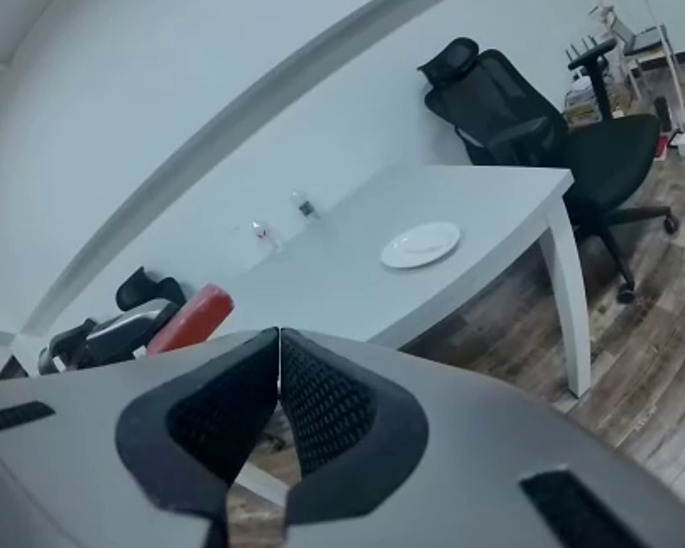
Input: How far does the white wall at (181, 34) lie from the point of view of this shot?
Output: 0.707 metres
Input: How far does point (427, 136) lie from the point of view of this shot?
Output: 1.240 metres
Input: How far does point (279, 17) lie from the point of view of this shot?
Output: 0.772 metres
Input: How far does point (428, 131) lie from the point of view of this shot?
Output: 1.231 metres
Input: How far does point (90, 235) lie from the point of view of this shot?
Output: 1.006 metres
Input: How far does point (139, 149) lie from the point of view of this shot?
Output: 0.890 metres
